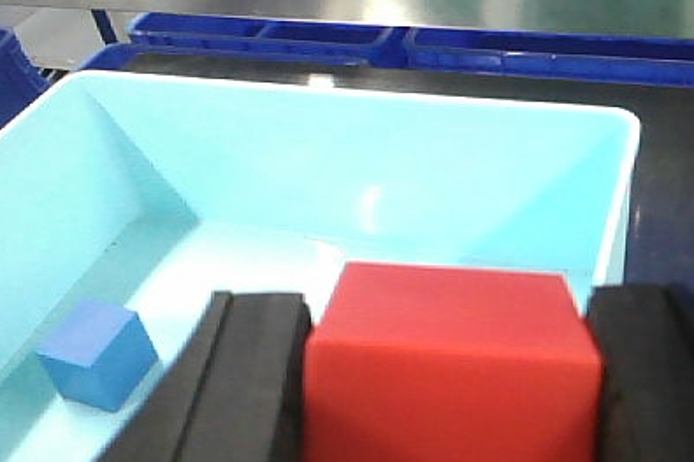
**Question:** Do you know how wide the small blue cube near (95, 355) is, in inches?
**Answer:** Approximately 2.0 in.

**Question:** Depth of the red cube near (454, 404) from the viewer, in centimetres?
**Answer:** Approximately 9.6 cm.

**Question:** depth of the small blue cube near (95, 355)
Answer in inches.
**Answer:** Approximately 15.8 in.

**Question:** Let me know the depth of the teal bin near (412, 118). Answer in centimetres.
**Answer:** Approximately 42.8 cm.

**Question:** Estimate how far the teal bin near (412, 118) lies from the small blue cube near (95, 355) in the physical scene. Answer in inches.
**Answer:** Approximately 7.2 in.

